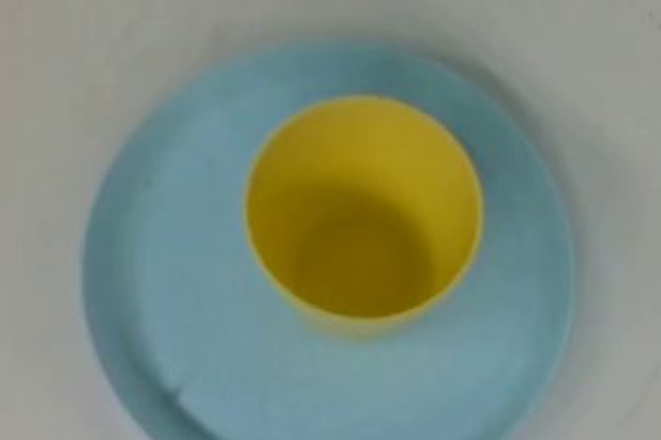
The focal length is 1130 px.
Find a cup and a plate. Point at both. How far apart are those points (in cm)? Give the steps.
Cup: at (362, 199), depth ≈ 44.6 cm
Plate: at (291, 414), depth ≈ 43.5 cm
Difference in the image plane ≈ 8.8 cm
Depth difference = 44.6 - 43.5 = 1.1 cm
Straight-line distance = √(difference in the image plane² + depth difference²) = √(8.8² + 1.1²) = 8.9 cm
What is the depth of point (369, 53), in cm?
47.0
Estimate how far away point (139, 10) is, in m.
0.476
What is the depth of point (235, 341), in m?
0.440
